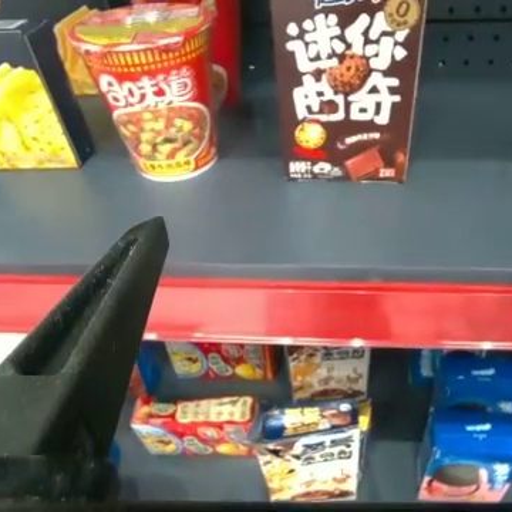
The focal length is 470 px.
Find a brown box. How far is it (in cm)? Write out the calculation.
Location: (347, 41)
Endpoints: (278, 91), (416, 91)
Apparent size = 416 - 278 = 138 px
Actual size ≈ 8.8 cm
Distance = focal length * actual size / apparent size = 470 * 8.8 / 138 = 30.0 cm
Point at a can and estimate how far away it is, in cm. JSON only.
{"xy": [142, 43], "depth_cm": 28.6}
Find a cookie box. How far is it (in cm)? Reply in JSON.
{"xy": [187, 427], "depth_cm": 56.5}
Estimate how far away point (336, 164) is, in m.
0.34
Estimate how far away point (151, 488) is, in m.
0.58
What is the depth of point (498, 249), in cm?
28.9
